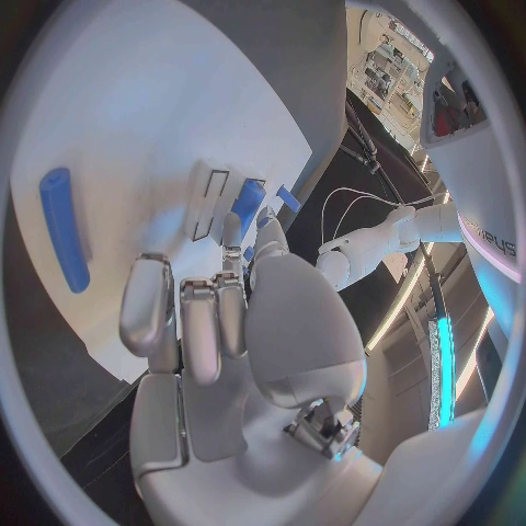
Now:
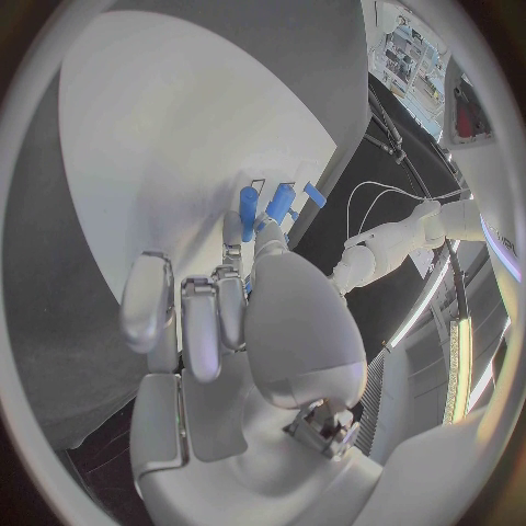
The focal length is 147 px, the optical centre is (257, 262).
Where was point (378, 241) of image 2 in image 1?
[353, 246]
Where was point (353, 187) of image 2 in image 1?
[328, 194]
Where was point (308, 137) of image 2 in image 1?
[282, 135]
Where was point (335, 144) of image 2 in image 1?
[311, 149]
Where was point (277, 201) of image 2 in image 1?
[244, 199]
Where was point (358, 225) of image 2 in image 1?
[333, 230]
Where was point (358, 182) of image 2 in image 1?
[333, 188]
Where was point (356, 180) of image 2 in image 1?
[331, 188]
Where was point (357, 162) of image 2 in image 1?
[333, 171]
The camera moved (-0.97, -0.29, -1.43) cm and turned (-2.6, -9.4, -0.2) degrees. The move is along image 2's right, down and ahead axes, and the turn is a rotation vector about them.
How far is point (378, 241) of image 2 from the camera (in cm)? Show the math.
Match in image 1: (353, 246)
Lens distortion: too large to triangulate
Estimated depth ≈ 30.4 cm
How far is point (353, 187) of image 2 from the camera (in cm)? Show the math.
Match in image 1: (328, 194)
Lens distortion: too large to triangulate
Estimated depth ≈ 60.4 cm
